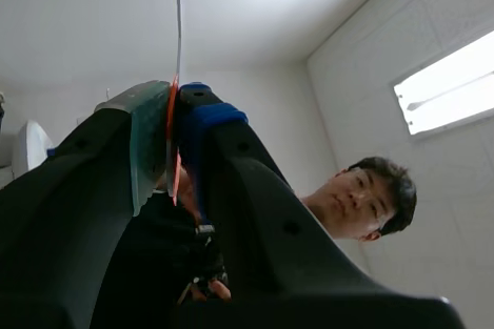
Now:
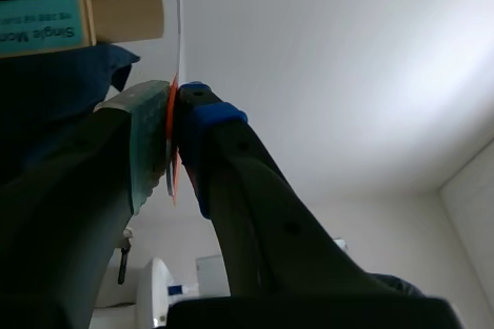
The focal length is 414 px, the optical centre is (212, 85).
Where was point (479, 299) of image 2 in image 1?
[324, 149]
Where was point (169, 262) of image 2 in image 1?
[46, 125]
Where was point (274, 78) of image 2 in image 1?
out of view
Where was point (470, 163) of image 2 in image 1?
[334, 35]
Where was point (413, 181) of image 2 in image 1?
[284, 51]
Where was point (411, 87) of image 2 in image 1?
out of view
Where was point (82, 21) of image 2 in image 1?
out of view
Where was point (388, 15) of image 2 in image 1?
out of view
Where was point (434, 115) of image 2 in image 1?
out of view
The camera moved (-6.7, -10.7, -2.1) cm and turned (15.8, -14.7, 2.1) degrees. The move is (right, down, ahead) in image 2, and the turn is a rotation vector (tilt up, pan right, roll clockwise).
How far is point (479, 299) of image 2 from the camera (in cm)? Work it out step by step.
Match in image 1: (324, 149)
Lens distortion: too large to triangulate
Depth by eye: about 221.9 cm
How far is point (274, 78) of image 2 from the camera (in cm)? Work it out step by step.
Match in image 1: out of view, so can't triangulate
Depth by eye: about 144.5 cm
